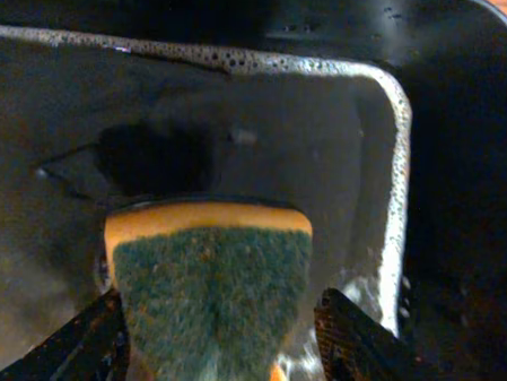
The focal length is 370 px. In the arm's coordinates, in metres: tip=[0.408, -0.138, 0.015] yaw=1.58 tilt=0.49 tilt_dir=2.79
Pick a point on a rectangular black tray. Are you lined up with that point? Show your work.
Rectangular black tray: at (470, 110)
Spot straight below the gripper: (220, 308)
Offset right in the image ≈ 0.068 m
Offset up in the image ≈ 0.053 m
Image right, in the arm's axes = (cos(yaw), sin(yaw)) = (cos(1.58), sin(1.58)) = (-0.009, 1.000)
Image up, in the arm's axes = (-sin(yaw), cos(yaw)) = (-1.000, -0.009)
Move = offset right * image right + offset up * image up = 0.068 * (-0.009, 1.000) + 0.053 * (-1.000, -0.009) = (-0.054, 0.068) m
New position = tip + move = (0.408, -0.138) + (-0.054, 0.068) = (0.354, -0.070) m
Length of the move = sqrt((-0.054)^2 + 0.068^2) = 0.087 m
Lined up (within 0.02 m)? 0.087 >= 0.02, so no
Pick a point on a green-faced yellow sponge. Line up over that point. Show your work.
Green-faced yellow sponge: at (211, 279)
Spot straight below the gripper: (220, 308)
Offset right in the image ≈ -0.005 m
Offset up in the image ≈ 0.011 m
Image right, in the arm's axes = (cos(yaw), sin(yaw)) = (cos(1.58), sin(1.58)) = (-0.009, 1.000)
Image up, in the arm's axes = (-sin(yaw), cos(yaw)) = (-1.000, -0.009)
Move = offset right * image right + offset up * image up = -0.005 * (-0.009, 1.000) + 0.011 * (-1.000, -0.009) = (-0.011, -0.005) m
New position = tip + move = (0.408, -0.138) + (-0.011, -0.005) = (0.397, -0.143) m
Length of the move = sqrt((-0.011)^2 + (-0.005)^2) = 0.012 m
Lined up already (within 0.02 m)? 0.012 < 0.02, so yes
